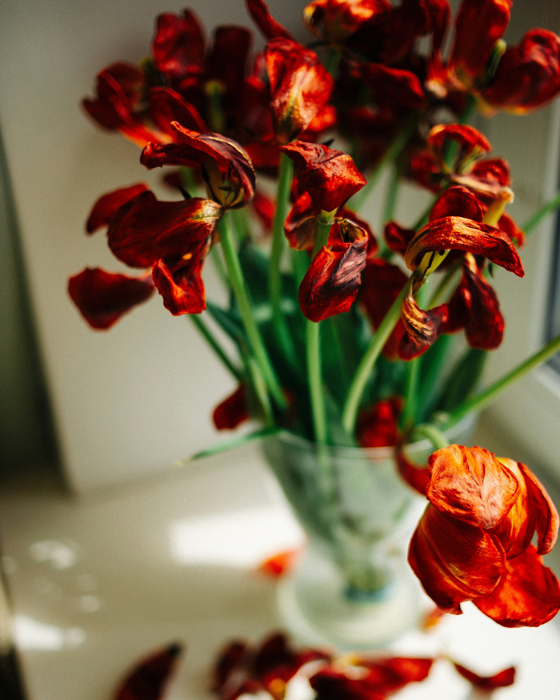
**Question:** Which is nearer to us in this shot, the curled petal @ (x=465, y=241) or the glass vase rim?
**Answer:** the curled petal

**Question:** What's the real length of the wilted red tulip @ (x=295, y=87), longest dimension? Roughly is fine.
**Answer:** 2 in

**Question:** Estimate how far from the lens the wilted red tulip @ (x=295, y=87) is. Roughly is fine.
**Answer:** 23 in

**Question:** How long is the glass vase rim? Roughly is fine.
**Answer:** 6 in

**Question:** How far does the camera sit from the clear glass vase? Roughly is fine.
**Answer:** 31 in

